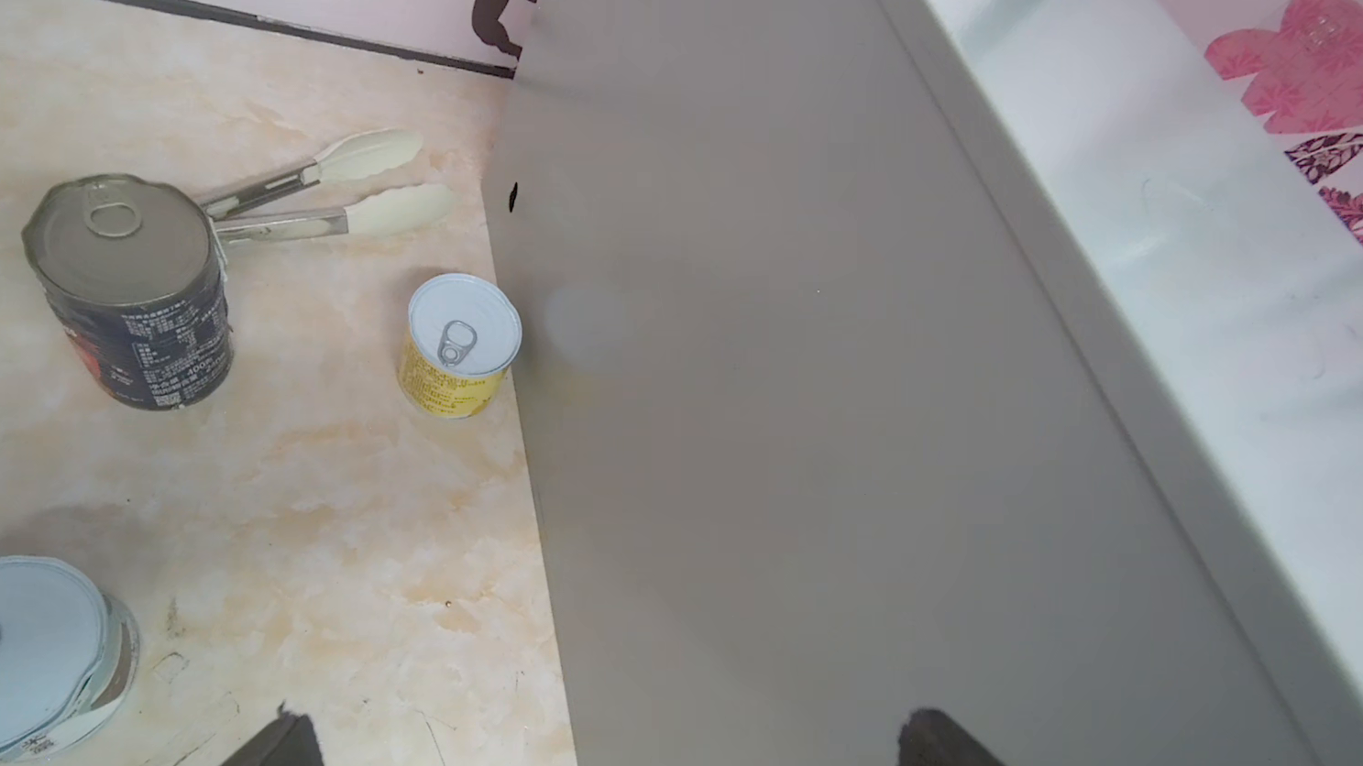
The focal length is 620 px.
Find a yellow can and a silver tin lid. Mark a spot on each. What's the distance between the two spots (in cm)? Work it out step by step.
Yellow can: pixel (461, 350), depth ≈ 39.6 cm
Silver tin lid: pixel (119, 239), depth ≈ 29.5 cm
Offset in the image plane ≈ 14.8 cm
Depth offset = 39.6 - 29.5 = 10.1 cm
Total distance = √(offset in the image plane² + depth offset²) = √(14.8² + 10.1²) = 17.9 cm
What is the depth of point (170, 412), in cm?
36.7
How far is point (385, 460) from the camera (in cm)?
40.4
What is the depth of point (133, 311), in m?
0.290
